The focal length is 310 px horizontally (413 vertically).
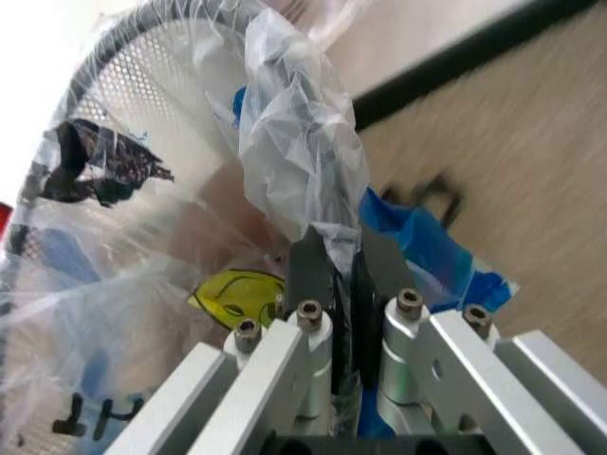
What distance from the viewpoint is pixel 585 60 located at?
374 millimetres

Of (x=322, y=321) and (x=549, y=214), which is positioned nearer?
(x=322, y=321)

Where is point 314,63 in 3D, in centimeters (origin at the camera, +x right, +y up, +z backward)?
(0.6, 4.6, -11.4)

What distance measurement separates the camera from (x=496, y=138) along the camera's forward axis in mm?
403

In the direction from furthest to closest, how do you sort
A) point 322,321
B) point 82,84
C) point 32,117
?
point 32,117
point 82,84
point 322,321

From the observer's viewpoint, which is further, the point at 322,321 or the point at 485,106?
the point at 485,106

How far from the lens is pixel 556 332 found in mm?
312

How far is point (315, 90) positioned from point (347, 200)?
3.3 cm

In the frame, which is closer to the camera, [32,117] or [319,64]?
[319,64]

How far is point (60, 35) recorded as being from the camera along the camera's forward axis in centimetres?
41.0

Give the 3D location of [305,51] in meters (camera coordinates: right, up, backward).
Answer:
(0.003, 0.049, -0.114)

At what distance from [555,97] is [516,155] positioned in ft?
0.234

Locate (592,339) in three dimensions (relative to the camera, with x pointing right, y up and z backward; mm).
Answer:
(286, -81, -296)

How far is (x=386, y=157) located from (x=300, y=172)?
39.4 cm

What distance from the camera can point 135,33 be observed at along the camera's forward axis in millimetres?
159

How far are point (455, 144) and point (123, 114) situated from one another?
411 millimetres

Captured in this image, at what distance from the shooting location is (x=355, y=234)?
11.2cm

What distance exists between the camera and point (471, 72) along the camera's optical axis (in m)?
0.432

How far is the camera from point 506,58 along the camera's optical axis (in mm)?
416

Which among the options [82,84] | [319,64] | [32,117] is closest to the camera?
[319,64]

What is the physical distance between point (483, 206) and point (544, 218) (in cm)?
6.3

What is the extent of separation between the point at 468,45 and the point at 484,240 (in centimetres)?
19.8

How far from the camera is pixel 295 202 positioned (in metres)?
0.125
